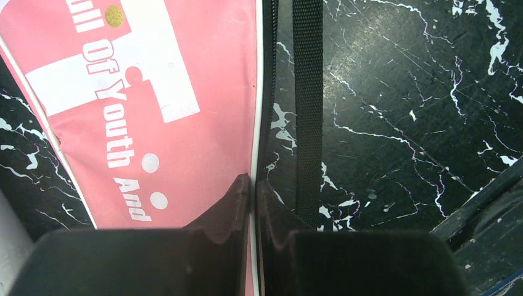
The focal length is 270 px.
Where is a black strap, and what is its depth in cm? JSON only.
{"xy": [308, 197], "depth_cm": 21.8}
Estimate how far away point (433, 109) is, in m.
0.19
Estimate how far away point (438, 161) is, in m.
0.20
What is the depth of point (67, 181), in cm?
21.8
